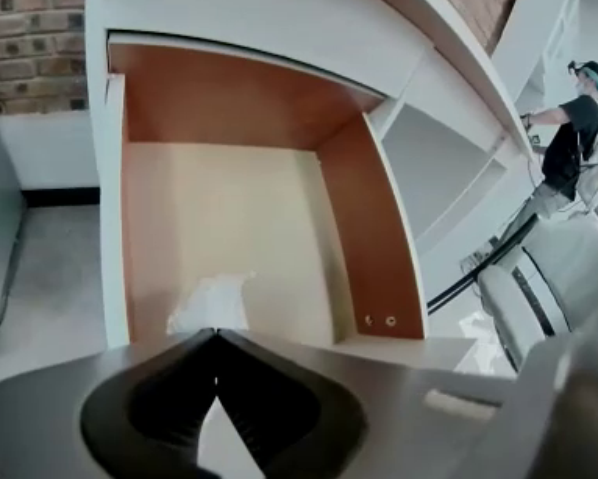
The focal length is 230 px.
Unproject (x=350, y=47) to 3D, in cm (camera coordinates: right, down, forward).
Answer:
(5.7, -16.3, 17.6)

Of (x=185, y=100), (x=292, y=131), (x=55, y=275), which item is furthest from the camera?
(x=55, y=275)

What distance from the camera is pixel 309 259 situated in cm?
30.5

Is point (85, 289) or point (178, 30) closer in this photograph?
point (178, 30)

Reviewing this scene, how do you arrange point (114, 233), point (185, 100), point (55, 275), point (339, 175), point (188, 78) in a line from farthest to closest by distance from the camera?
point (55, 275) > point (339, 175) > point (185, 100) > point (188, 78) > point (114, 233)

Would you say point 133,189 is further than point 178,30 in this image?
Yes

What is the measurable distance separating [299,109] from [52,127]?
72.2 centimetres

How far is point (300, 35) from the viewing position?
5.85 inches

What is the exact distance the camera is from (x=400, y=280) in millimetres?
275

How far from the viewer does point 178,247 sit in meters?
0.21

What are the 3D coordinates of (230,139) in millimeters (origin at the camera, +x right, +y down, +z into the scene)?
(-78, -122, 261)

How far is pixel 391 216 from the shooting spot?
27.8 cm

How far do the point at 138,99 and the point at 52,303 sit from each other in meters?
0.71

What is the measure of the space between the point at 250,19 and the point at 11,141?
2.695 ft

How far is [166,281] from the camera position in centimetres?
20.0

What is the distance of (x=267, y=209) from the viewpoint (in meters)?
0.28

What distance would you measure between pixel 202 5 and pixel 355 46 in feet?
0.44

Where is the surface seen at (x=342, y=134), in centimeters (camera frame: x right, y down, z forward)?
(6.5, -13.8, 31.1)

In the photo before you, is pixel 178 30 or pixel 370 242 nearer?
pixel 178 30

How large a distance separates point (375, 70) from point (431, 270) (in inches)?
43.84

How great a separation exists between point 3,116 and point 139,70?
71.9 centimetres

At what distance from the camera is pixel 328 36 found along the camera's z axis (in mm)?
159

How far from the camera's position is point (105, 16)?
0.07m
